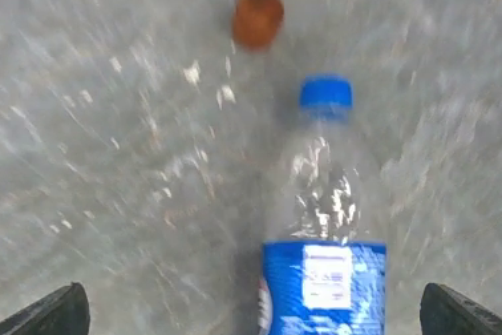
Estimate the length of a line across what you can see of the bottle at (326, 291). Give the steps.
True size ≈ 6.7 cm
Opposite edges: (261, 291), (384, 292)
Size in the image = √((384 - 261)² + (292 - 291)²) = 123 px
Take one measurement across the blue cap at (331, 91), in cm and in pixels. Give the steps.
True size ≈ 2.9 cm
Opposite edges: (300, 91), (351, 91)
Size in the image = 351 - 300 = 51 px
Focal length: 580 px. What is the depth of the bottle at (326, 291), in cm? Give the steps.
Depth = focal length × true size / size in the image = 580 × 6.7 / 123 = 31.6 cm
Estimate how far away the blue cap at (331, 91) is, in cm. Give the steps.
Depth = focal length × true size / size in the image = 580 × 2.9 / 51 = 33.0 cm
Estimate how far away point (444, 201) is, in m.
0.37
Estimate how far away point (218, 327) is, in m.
0.34
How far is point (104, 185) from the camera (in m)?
0.34
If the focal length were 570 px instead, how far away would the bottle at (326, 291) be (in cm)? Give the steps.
Depth = focal length × true size / size in the image = 570 × 6.7 / 123 = 31.0 cm
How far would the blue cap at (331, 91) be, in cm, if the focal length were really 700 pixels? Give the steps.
Depth = focal length × true size / size in the image = 700 × 2.9 / 51 = 39.8 cm
